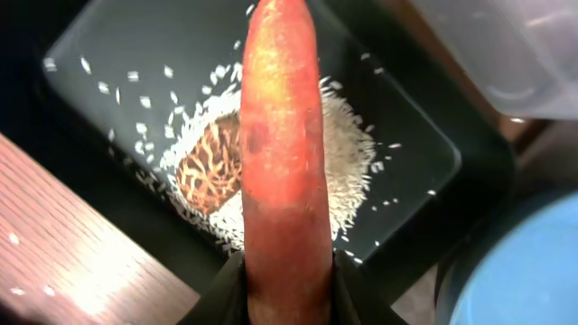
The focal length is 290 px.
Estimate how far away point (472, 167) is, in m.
0.195
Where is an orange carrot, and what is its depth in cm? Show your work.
Position in the image: (282, 153)
Edges: (242, 165), (324, 160)
Size in the image = √((324 − 242)² + (165 − 160)²) = 82 px
True size ≈ 2.2 cm
Depth = focal length × true size ÷ size in the image = 290 × 2.2 ÷ 82 = 7.8 cm
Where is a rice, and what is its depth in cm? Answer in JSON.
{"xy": [352, 171], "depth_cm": 20.1}
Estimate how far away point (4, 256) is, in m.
0.209
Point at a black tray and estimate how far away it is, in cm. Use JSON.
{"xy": [118, 45], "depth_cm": 18.4}
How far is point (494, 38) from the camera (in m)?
0.193
